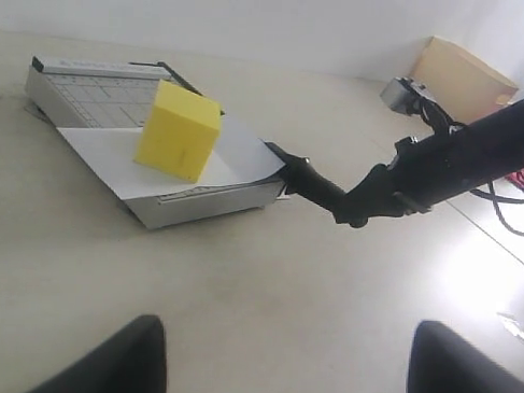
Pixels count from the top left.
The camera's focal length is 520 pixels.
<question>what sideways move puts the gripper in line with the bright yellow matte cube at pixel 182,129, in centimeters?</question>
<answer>9.0 left</answer>
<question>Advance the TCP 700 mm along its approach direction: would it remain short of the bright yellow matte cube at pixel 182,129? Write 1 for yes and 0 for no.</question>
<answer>0</answer>
